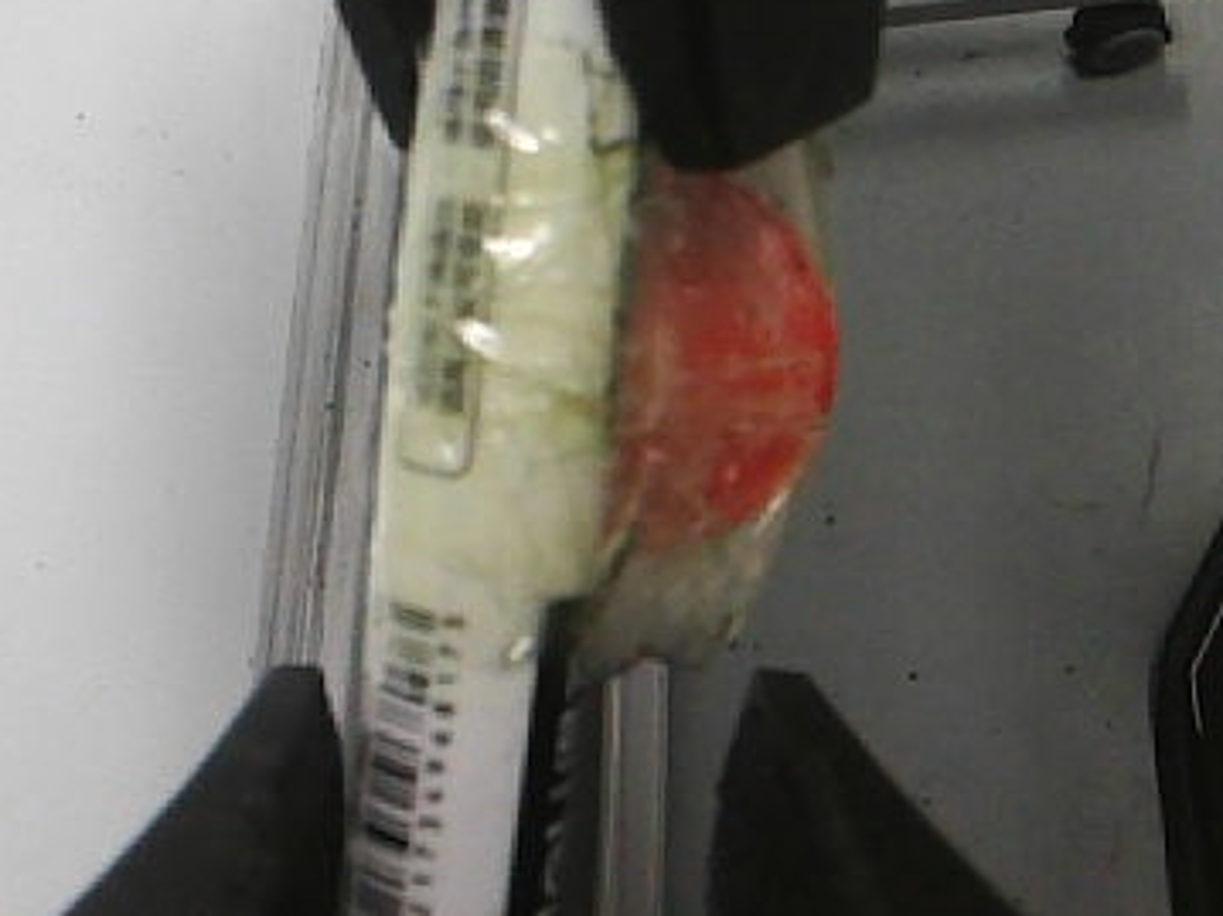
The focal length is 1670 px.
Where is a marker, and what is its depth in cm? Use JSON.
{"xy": [495, 437], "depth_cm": 10.1}
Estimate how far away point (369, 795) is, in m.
0.105
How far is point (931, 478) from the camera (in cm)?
112.8
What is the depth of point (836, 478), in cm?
114.8
